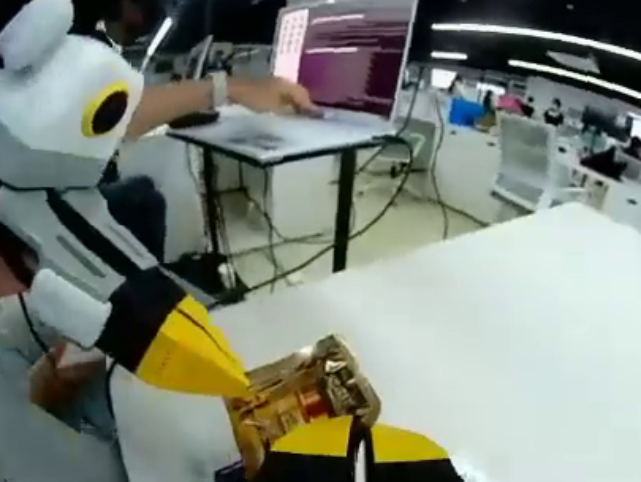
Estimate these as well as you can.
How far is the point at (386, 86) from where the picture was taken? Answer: approx. 482 mm
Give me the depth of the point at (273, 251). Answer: approx. 1999 mm
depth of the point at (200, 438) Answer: approx. 182 mm
